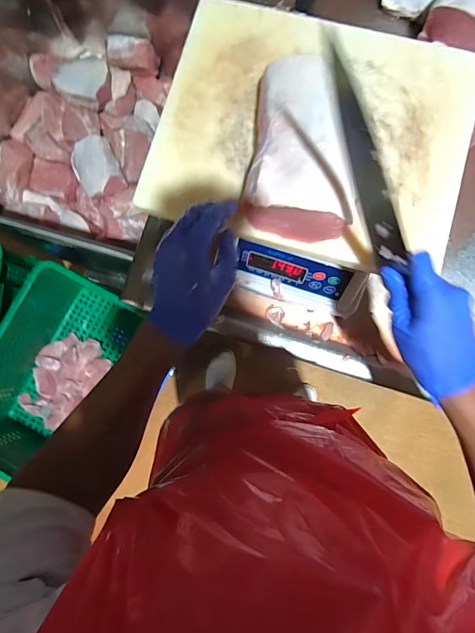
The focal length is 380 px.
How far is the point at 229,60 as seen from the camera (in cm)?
49.0

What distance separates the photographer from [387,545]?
198 mm

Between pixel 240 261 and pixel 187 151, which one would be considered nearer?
pixel 187 151

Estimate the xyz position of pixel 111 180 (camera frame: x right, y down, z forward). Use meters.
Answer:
(-0.323, -0.348, 0.973)

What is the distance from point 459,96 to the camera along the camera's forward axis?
0.462 m

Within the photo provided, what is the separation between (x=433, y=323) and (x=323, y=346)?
0.877ft

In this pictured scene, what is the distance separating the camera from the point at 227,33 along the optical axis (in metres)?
0.490

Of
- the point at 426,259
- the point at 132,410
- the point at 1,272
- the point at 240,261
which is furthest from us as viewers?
the point at 1,272

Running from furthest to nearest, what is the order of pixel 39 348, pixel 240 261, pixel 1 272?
pixel 39 348
pixel 1 272
pixel 240 261

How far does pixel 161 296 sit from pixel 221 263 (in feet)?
0.232

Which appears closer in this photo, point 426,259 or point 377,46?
point 426,259

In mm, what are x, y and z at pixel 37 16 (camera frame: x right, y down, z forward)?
(-550, -829, 1056)

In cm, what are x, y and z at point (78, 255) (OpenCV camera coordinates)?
(-53.3, -20.4, 127.6)

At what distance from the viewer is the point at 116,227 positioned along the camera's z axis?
3.417 feet

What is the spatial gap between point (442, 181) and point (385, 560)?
42.2cm

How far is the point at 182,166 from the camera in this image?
46.8cm

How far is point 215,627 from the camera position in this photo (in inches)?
5.85

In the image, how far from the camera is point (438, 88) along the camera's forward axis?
466 mm

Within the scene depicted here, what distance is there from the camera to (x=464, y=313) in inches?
13.60

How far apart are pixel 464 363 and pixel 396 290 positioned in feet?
0.301

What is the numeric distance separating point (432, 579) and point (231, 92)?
20.84 inches

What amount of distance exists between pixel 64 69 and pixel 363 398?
1401mm
